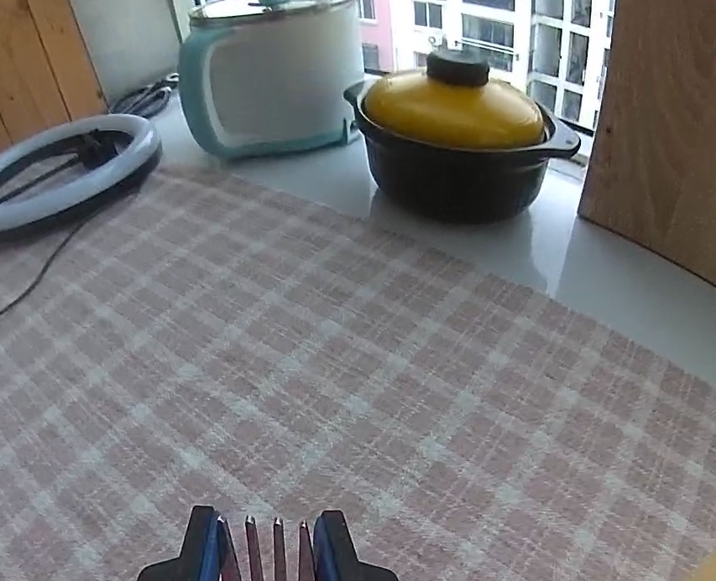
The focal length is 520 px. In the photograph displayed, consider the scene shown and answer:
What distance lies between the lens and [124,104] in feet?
2.14

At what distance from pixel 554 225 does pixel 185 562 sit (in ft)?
1.30

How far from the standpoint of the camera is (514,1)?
1.558 feet

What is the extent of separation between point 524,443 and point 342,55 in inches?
15.02

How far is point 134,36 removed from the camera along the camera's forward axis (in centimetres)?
64.5

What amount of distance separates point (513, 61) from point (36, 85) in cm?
58.1

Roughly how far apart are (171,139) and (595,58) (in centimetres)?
47.4

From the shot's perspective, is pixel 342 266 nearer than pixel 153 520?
No

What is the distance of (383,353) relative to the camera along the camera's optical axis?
30.6 cm

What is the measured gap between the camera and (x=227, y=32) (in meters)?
0.41

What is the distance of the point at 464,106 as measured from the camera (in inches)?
14.36

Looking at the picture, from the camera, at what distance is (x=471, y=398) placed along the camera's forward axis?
280mm

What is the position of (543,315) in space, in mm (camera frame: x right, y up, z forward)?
(124, -13, 330)

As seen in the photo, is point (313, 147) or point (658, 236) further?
point (313, 147)

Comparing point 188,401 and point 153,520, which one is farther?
point 188,401

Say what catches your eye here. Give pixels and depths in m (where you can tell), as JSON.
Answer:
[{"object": "ring light", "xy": [55, 173]}, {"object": "teal cooker", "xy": [274, 73], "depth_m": 0.441}, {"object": "yellow-lidded black pot", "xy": [458, 157], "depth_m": 0.353}]

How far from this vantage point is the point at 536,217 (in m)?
0.42

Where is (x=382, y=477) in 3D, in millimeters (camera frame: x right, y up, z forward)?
(14, -92, 245)
